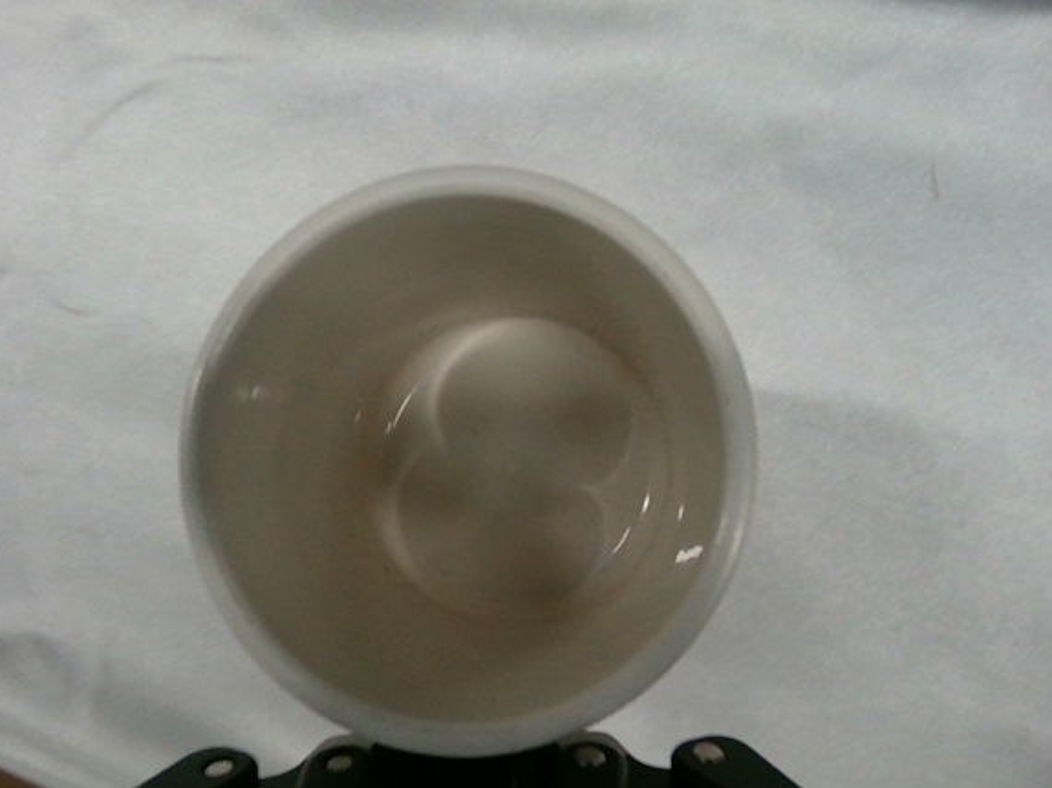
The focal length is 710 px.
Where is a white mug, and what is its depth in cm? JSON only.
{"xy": [467, 439], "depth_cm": 19.3}
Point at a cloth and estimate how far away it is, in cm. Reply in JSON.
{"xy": [873, 172], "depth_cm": 22.1}
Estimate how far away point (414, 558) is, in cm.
19.2
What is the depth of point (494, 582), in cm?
19.3
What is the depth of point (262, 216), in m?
0.270
